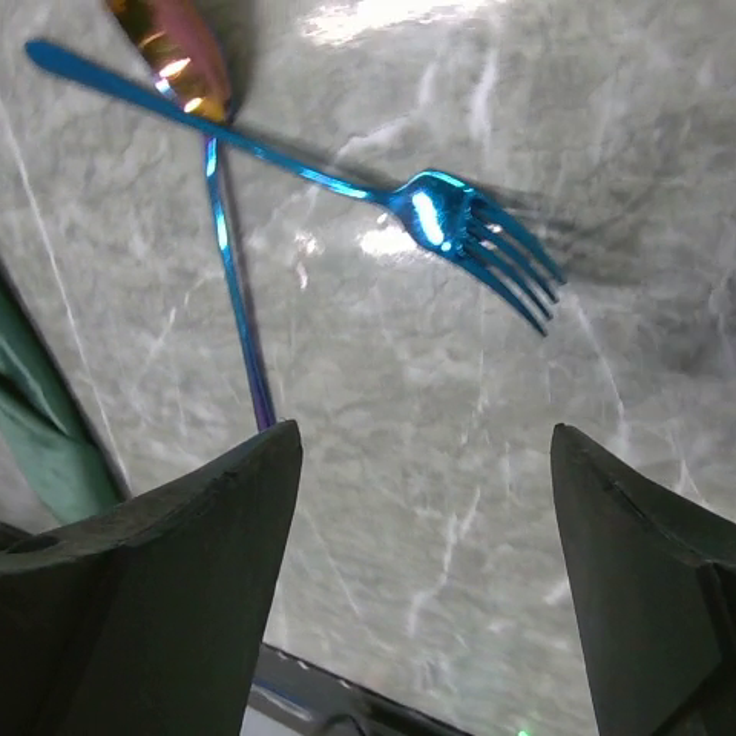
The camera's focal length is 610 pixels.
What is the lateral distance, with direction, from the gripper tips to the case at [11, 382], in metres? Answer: About 0.254 metres to the left.
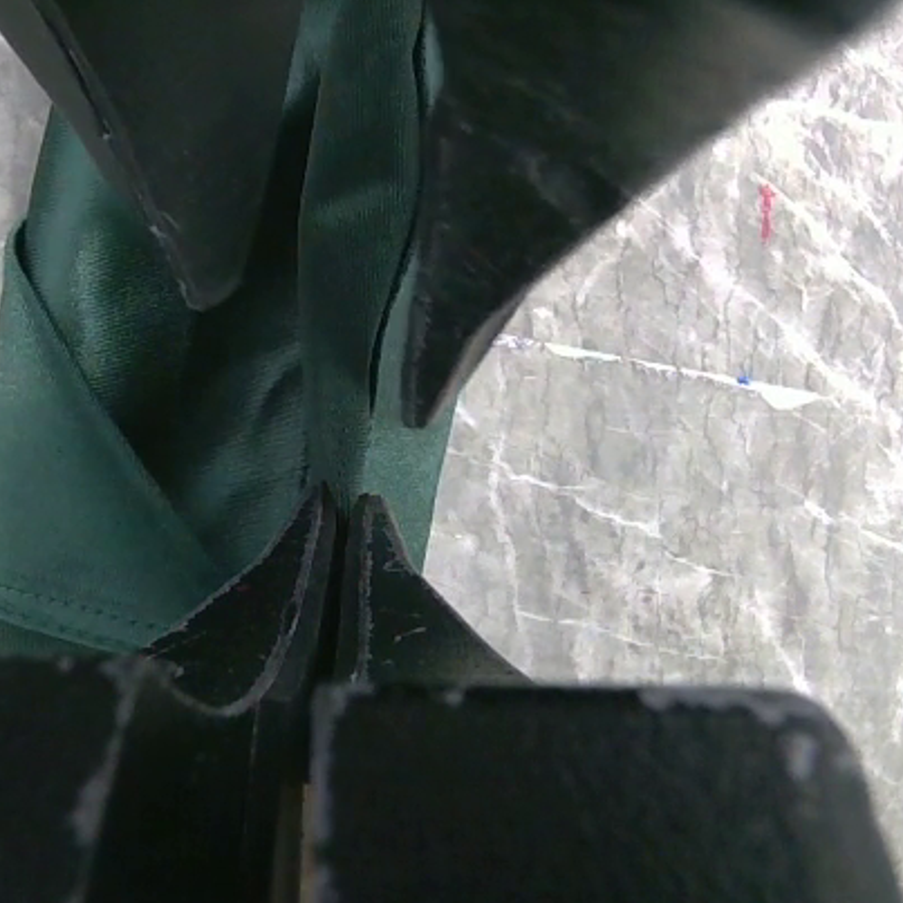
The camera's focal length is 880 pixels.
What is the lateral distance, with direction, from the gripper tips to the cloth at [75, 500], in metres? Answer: About 0.054 metres to the left.
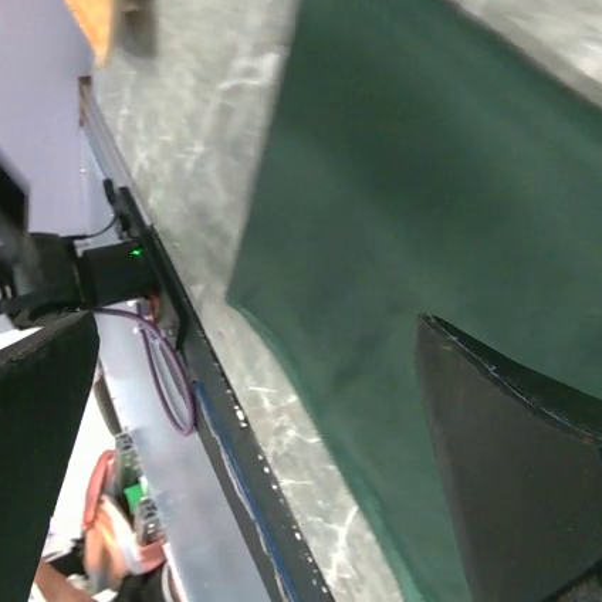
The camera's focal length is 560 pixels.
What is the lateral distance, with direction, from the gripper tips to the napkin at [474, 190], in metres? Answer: About 0.077 metres to the right.
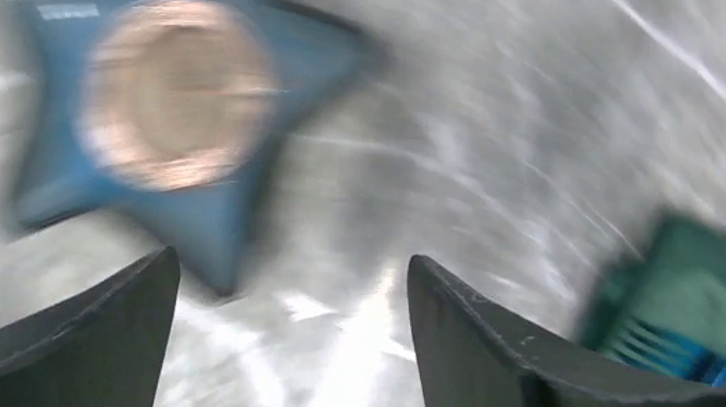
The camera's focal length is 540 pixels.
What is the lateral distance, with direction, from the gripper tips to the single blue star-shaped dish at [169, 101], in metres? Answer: About 0.075 metres to the left.
